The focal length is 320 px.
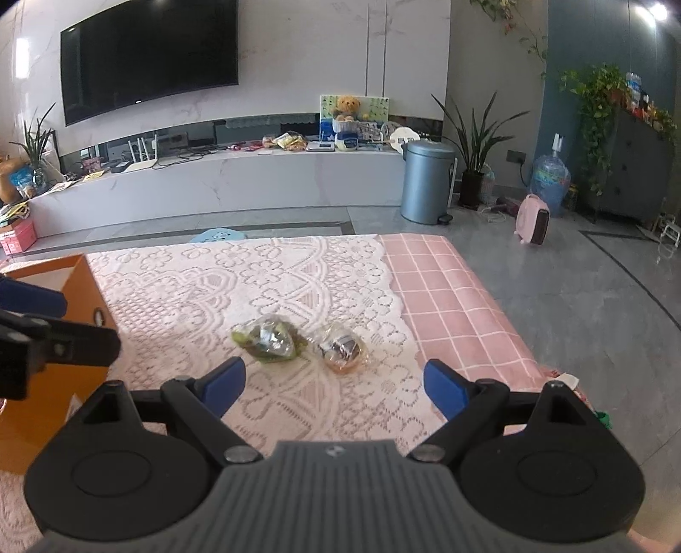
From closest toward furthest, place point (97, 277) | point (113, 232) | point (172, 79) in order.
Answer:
1. point (97, 277)
2. point (172, 79)
3. point (113, 232)

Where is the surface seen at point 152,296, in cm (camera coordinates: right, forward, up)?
(-25.9, 39.7, -1.2)

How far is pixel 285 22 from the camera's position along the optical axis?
125.3cm

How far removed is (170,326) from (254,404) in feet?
0.526

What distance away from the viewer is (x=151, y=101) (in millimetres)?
1401

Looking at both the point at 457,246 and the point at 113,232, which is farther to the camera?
the point at 113,232

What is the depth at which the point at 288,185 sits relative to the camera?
1.597 metres

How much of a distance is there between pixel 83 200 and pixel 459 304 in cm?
207.9

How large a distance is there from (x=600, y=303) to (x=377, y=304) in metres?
1.290

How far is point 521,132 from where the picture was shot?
174.3cm

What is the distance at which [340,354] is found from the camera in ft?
0.926

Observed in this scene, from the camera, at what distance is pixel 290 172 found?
155.9 centimetres

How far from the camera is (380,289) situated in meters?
0.421

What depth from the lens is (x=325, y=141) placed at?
1663 mm

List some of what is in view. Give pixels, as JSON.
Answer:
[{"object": "orange box", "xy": [53, 408]}, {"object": "lace-covered table", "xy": [273, 277]}]

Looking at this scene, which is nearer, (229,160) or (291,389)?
(291,389)

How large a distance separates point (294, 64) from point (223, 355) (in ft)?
5.560

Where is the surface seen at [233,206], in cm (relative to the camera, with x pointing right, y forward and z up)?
(-55.5, 163.3, 44.1)
